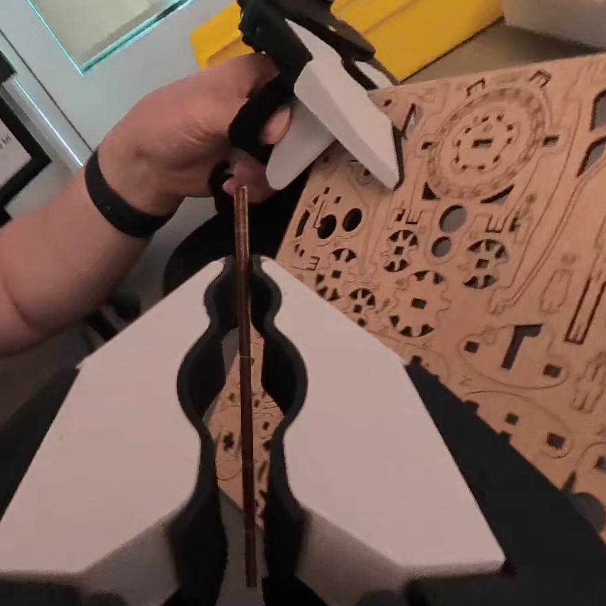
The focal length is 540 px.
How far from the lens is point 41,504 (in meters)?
0.068

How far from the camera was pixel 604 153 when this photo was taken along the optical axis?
166 millimetres

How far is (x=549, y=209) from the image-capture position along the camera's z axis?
170 mm

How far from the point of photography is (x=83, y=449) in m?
0.076

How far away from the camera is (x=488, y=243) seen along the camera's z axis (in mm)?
179

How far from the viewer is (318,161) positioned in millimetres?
244
